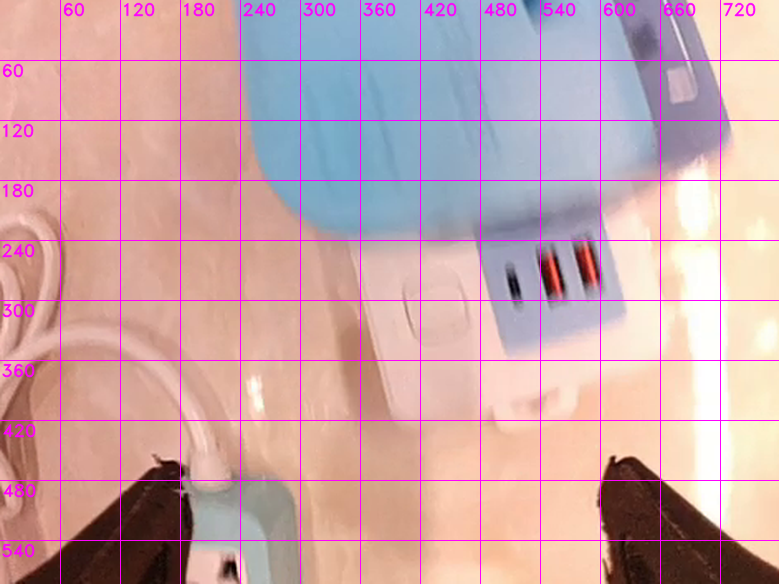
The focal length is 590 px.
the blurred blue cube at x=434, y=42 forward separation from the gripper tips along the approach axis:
1.5 centimetres.
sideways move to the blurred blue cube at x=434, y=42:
Right: 0.5 centimetres.
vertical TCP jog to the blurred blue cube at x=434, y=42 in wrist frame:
Up: 7.4 centimetres.
